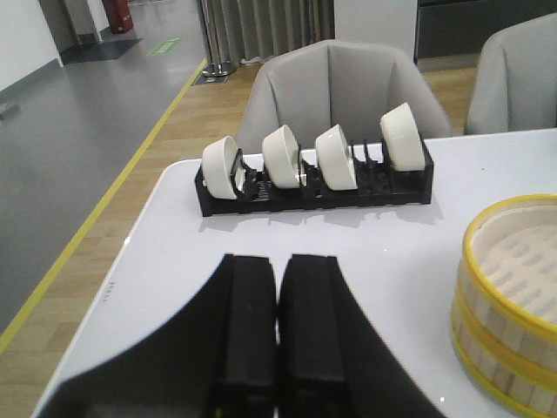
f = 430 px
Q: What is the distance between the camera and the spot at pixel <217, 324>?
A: around 8.1 centimetres
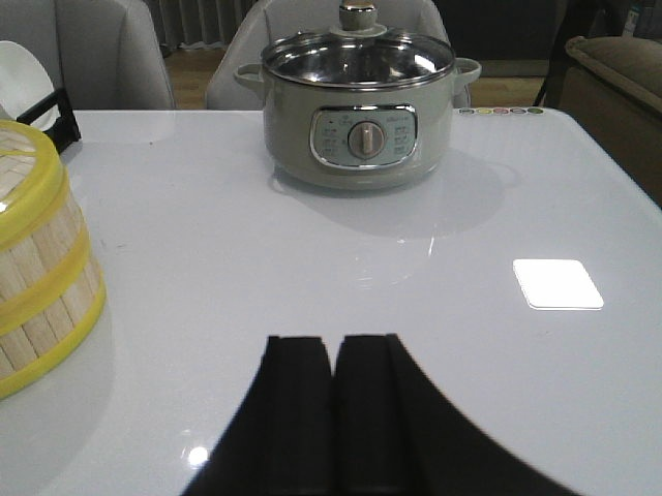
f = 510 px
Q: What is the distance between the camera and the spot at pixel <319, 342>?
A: around 11.2 centimetres
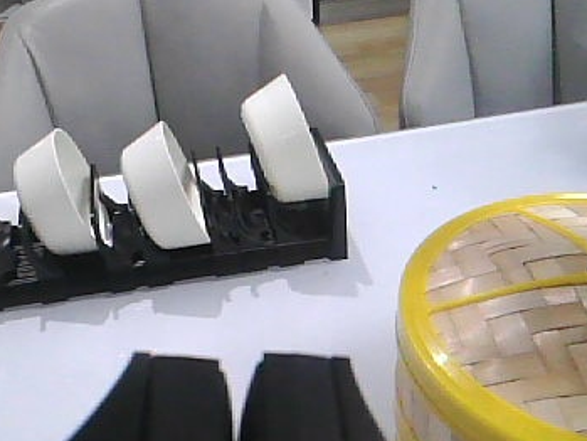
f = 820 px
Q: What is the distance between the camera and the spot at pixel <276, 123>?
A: around 69.7 centimetres
